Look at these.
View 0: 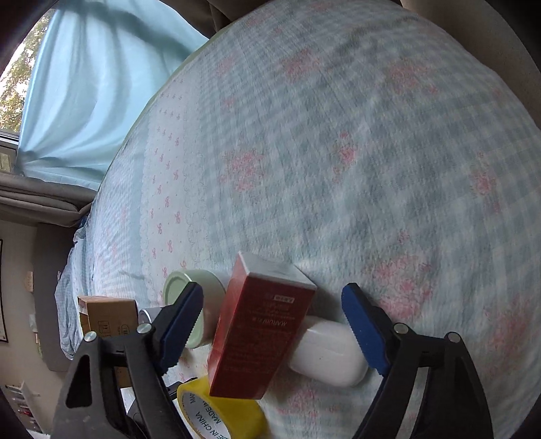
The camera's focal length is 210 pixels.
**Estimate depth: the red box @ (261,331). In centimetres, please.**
around 11 cm

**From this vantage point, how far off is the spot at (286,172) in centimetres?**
around 15 cm

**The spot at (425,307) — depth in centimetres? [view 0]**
around 9 cm

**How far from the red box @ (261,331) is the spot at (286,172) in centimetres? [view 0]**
around 11 cm

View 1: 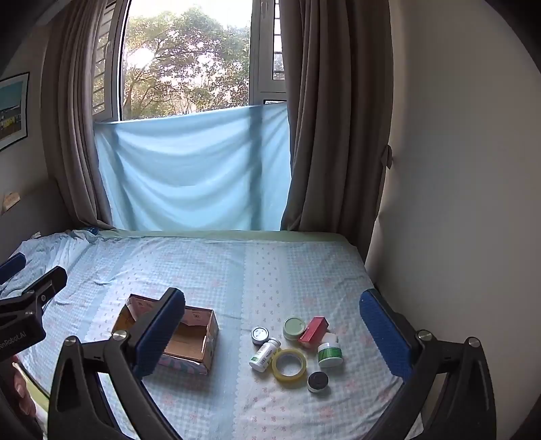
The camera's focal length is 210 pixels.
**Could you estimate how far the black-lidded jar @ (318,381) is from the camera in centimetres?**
around 42 cm

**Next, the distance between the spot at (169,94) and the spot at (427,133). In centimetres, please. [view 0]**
around 46 cm

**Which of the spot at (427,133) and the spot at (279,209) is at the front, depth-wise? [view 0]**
the spot at (427,133)

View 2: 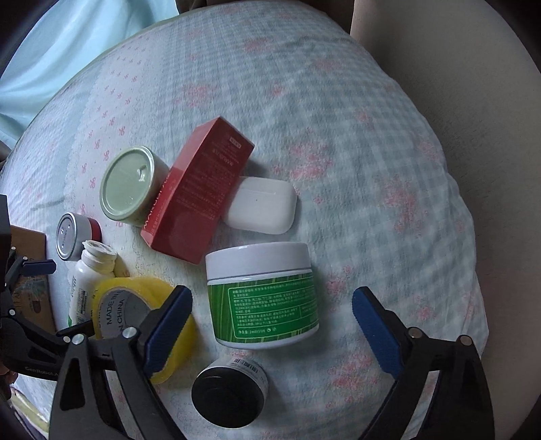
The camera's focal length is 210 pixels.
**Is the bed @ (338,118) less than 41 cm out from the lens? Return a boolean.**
true

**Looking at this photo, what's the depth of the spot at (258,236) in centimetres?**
around 17 cm

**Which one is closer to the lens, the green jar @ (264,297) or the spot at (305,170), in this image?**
the green jar @ (264,297)

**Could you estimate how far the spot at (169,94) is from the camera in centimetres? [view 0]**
around 33 cm

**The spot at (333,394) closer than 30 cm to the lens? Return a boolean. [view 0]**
true

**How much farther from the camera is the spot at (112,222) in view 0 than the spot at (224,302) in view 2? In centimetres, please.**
34 cm

